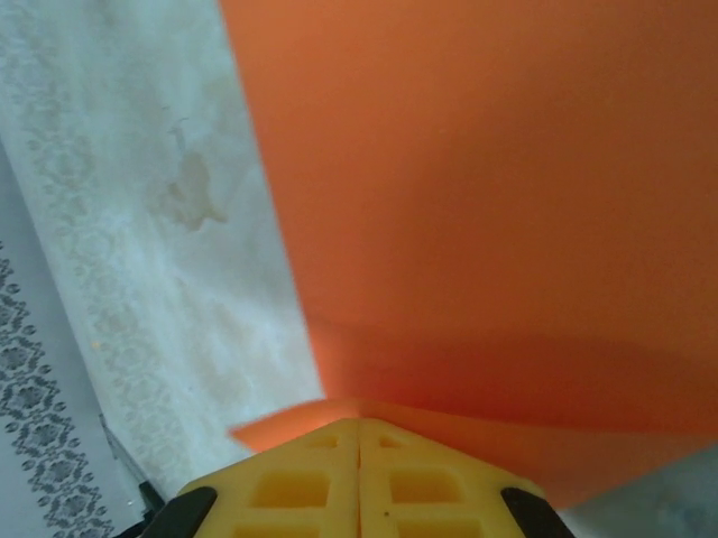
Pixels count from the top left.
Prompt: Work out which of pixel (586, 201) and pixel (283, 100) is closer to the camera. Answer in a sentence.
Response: Pixel (586, 201) is nearer.

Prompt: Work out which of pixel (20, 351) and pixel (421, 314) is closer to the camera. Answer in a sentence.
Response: Pixel (421, 314) is nearer.

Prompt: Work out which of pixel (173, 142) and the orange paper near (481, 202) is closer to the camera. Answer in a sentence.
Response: The orange paper near (481, 202) is nearer.

